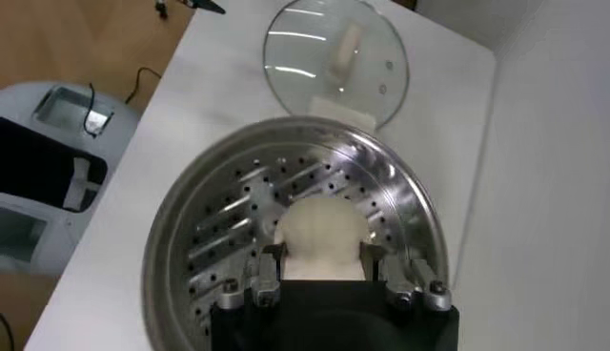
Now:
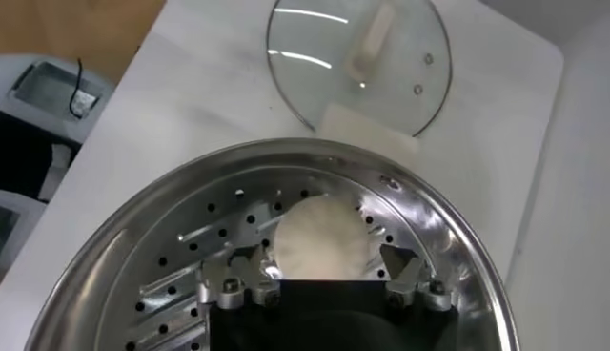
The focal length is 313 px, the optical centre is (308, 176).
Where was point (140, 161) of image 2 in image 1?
[172, 155]
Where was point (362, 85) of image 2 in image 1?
[341, 89]
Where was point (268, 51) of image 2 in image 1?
[264, 66]
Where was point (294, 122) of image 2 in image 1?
hidden
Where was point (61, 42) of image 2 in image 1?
[69, 69]
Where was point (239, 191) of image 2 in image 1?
[256, 160]
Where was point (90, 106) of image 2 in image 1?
[102, 124]
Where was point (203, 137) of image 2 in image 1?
[219, 134]
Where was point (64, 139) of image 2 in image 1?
[83, 154]
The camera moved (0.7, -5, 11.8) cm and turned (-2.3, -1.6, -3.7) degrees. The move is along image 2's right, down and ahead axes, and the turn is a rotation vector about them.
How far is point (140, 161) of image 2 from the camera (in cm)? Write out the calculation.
In image 1: (172, 155)
Lens distortion: small
With the camera's turn undone = (172, 155) rotated by (2.3, 1.6, 3.7) degrees = (184, 134)
Shift in x = 184 − 140 = 44 px
Pixels from centre = 184 − 308 = -124 px
Depth = (focal length × move right − pixels from centre × move ahead) ÷ shift = (313 × 0.7 − (-124) × 11.8) ÷ 44 = (219.1 − (-1463.2)) ÷ 44 = 1682.3 ÷ 44 = 38.2 cm
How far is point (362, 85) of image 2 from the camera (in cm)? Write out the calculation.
In image 1: (341, 89)
Lens distortion: small
With the camera's turn undone = (341, 89) rotated by (2.3, 1.6, 3.7) degrees = (356, 78)
Shift in y = 78 − 85 = -7 px, too small to triangulate
Depth by eye ≈ 44.7 cm
